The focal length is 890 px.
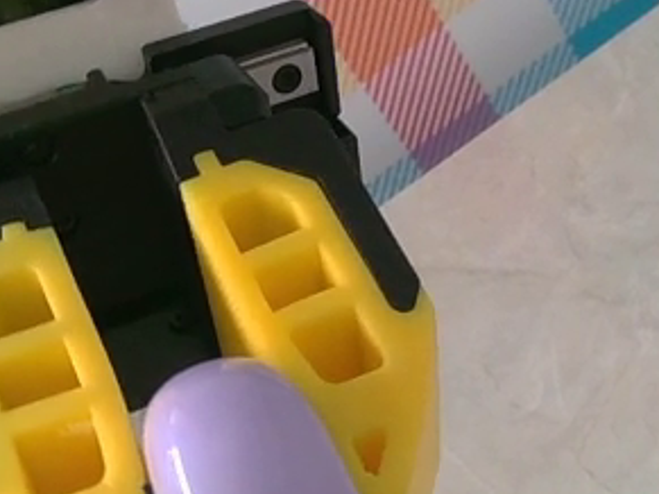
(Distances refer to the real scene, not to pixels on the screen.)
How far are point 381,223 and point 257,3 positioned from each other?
634mm

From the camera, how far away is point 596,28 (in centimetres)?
82.9

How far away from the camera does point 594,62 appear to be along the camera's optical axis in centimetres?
75.5

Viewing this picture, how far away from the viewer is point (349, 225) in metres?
0.13

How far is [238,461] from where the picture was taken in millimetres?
92

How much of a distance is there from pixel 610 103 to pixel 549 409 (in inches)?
10.93

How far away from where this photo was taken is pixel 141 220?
0.16 m

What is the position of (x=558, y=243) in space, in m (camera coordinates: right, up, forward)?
(0.161, 0.002, 0.638)

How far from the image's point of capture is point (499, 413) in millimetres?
566

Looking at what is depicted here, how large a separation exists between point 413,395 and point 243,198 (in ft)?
0.12

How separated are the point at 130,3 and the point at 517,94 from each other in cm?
72.7

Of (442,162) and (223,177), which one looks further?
(442,162)

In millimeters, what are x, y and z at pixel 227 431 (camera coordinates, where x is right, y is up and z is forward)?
(-11, -20, 94)

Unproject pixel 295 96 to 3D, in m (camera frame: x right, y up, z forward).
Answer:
(-0.007, 0.028, 0.168)

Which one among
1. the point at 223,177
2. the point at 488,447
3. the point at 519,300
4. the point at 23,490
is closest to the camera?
the point at 23,490

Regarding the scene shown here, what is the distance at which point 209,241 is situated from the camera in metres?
0.13

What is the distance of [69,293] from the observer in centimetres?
12.0

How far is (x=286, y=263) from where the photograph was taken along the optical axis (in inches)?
4.91

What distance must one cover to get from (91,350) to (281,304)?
27 millimetres

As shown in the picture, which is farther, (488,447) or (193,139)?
(488,447)

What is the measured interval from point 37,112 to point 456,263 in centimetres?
56.1

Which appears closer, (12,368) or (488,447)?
(12,368)

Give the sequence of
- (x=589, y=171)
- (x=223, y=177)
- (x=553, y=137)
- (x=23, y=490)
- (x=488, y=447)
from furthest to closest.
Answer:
(x=553, y=137) → (x=589, y=171) → (x=488, y=447) → (x=223, y=177) → (x=23, y=490)
